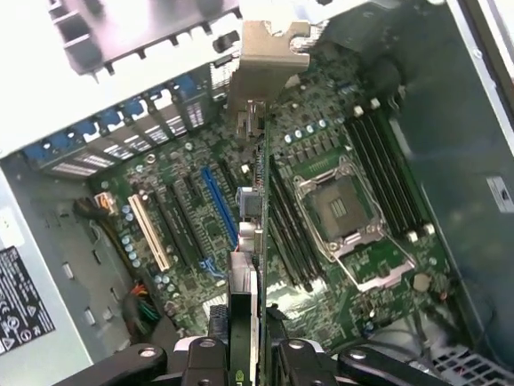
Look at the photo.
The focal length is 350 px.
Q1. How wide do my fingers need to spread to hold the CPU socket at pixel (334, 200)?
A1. 7.8 centimeters

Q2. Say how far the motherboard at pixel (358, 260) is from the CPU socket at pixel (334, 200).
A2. 7.2 centimeters

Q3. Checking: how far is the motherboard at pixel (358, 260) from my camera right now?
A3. 38.7 centimeters

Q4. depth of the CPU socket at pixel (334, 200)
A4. 38.4 centimeters

